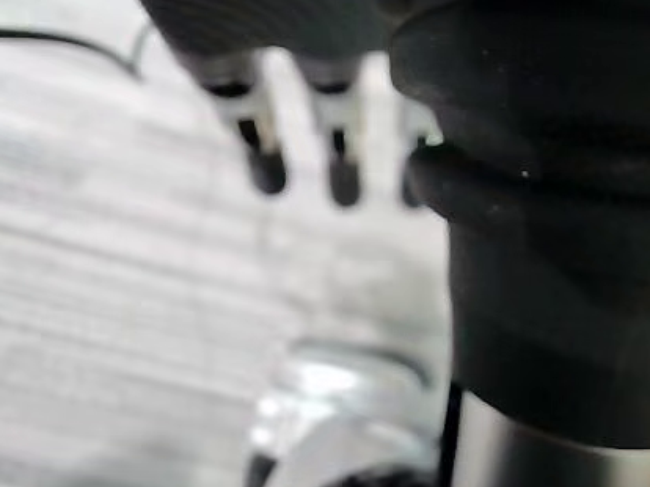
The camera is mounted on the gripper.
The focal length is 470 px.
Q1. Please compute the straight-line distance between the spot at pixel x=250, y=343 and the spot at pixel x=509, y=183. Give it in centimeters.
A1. 56.5 cm

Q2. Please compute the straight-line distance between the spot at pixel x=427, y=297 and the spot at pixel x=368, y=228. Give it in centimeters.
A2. 12.2 cm

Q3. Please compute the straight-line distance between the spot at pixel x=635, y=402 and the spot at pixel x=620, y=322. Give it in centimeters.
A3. 1.8 cm

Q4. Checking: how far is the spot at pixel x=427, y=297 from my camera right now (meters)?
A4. 0.626 m

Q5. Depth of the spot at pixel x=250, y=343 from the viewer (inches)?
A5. 23.9 in

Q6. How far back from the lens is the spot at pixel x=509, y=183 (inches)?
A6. 2.9 in

